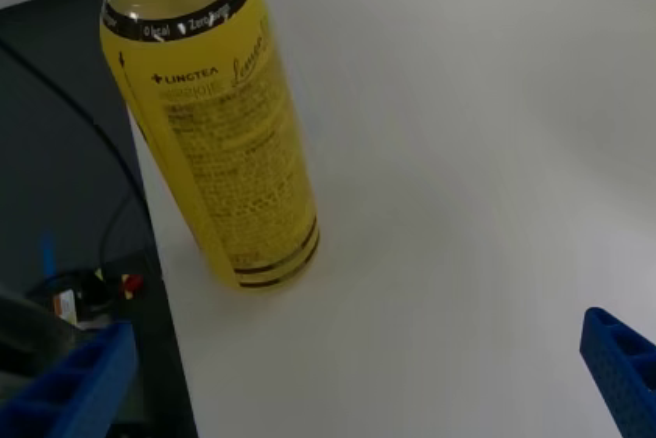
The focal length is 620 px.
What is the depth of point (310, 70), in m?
0.44
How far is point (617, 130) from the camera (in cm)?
37.9
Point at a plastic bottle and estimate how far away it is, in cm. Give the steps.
Location: (212, 120)
Edges: (125, 99), (277, 49)
Size in pixels = sqrt((277 - 125)^2 + (99 - 49)^2) = 160 px
Actual size: about 6.0 cm
Depth = focal length * actual size / size in pixels = 620 * 6.0 / 160 = 23.2 cm
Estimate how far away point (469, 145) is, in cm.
37.9
